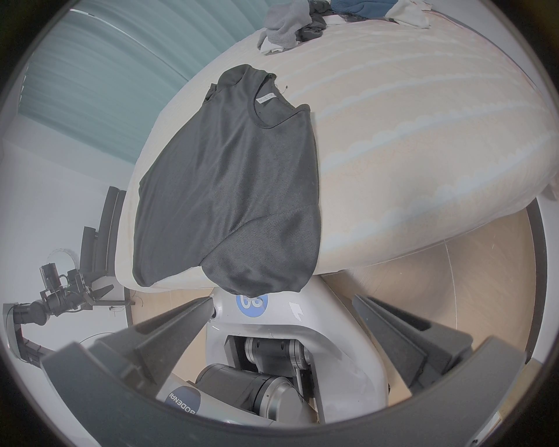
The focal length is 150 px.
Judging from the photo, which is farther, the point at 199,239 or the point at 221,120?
the point at 221,120

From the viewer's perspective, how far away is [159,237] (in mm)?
273

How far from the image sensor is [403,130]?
0.11 m

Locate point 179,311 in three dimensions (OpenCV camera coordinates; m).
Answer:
(-0.051, 0.045, 0.062)

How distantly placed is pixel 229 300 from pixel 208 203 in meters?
0.28

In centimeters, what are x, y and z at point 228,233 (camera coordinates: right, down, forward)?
(-6.0, 1.2, 17.6)

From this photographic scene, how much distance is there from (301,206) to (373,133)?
112mm

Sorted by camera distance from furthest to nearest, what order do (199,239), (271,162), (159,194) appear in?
(159,194), (199,239), (271,162)

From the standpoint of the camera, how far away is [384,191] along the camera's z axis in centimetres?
11.6

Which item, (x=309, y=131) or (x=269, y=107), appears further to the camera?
(x=269, y=107)

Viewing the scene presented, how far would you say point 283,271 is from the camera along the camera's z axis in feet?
0.56

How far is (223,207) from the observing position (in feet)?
0.62

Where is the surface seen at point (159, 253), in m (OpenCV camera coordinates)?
(-0.250, 0.063, 0.263)

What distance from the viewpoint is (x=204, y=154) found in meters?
0.25

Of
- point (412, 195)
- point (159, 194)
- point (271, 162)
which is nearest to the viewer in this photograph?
point (412, 195)

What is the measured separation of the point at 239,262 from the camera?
178 mm

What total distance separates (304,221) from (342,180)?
0.06 m

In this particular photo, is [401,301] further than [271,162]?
Yes

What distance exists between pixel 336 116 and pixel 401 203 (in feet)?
0.41

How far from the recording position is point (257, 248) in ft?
0.54

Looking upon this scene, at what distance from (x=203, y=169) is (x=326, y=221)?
0.741ft

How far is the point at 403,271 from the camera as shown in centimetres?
37.7

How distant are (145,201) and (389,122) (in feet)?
2.04
